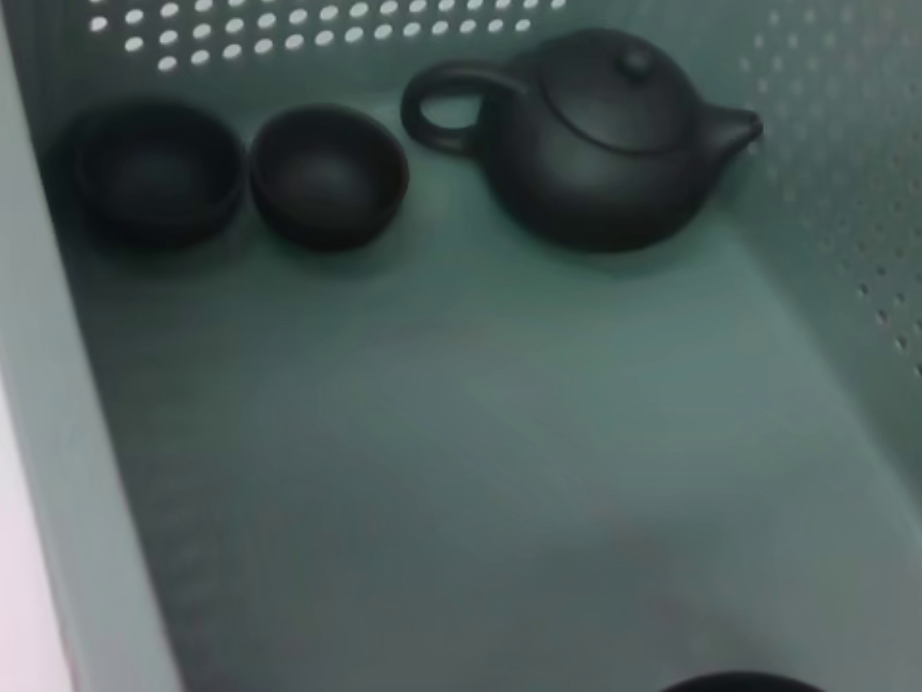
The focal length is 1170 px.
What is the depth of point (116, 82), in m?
0.34
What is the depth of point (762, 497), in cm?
35.2
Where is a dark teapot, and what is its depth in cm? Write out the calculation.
Pixel: (594, 140)
Edges: (481, 63), (698, 208)
Apparent size = √((698 - 481)² + (208 - 63)²) = 261 px
Real size ≈ 8.5 cm
Distance = focal length · real size / apparent size = 1170 · 8.5 / 261 = 38.1 cm
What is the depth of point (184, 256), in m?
0.35
